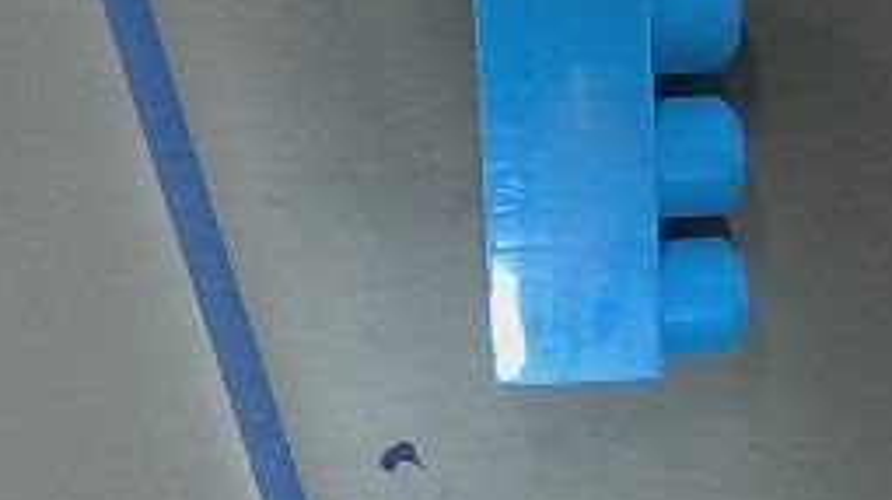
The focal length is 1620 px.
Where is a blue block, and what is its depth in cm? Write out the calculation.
Pixel: (585, 155)
Endpoints: (484, 167), (742, 156)
Size in pixels = sqrt((742 - 484)**2 + (167 - 156)**2) = 258 px
Real size ~ 5.7 cm
Depth = focal length * real size / size in pixels = 1620 * 5.7 / 258 = 35.8 cm
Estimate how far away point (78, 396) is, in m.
0.377
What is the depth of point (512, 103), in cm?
33.9
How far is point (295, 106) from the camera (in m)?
0.368
